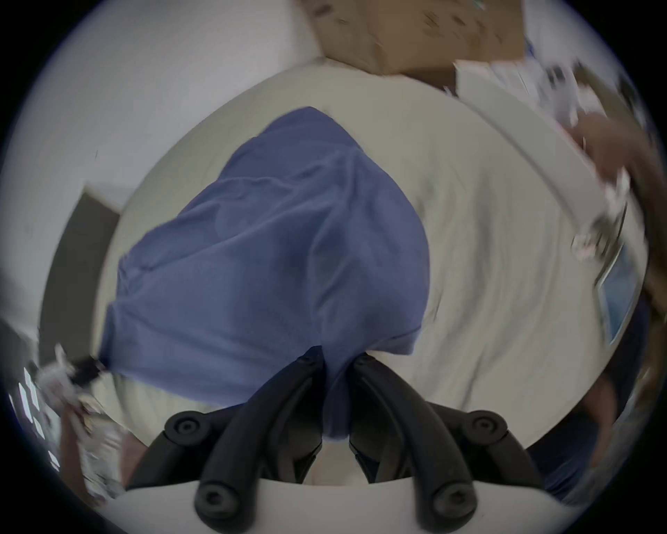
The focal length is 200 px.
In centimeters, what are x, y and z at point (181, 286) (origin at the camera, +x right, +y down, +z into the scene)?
(-18.1, 2.3, 19.0)

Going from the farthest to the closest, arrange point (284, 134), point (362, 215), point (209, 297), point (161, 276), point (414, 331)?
point (284, 134)
point (161, 276)
point (209, 297)
point (362, 215)
point (414, 331)

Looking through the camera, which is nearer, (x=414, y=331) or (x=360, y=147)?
(x=414, y=331)

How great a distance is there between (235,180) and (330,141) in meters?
0.132

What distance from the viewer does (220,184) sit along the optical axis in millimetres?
230

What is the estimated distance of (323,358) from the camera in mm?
93

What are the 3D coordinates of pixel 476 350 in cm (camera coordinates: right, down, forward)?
(9.9, 5.7, 10.6)

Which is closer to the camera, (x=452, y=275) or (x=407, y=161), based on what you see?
(x=452, y=275)

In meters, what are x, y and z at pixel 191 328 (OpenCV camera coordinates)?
(-0.152, 0.066, 0.170)

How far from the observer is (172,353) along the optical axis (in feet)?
0.542

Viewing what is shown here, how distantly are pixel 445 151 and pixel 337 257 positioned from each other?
166 mm

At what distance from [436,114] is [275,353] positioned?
33.7 cm

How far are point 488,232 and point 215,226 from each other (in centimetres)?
28.2

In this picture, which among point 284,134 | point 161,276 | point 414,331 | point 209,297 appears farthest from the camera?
point 284,134

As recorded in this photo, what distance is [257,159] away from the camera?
0.232 meters

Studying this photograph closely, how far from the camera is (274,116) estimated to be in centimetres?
30.1

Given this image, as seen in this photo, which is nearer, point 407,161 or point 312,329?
point 312,329

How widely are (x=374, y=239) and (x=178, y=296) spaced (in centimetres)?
22.7

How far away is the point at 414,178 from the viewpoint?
0.536 feet

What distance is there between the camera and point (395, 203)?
0.153 m

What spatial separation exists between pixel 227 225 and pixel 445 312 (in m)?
0.230

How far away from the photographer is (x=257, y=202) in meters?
0.201

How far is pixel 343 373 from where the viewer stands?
8.8cm
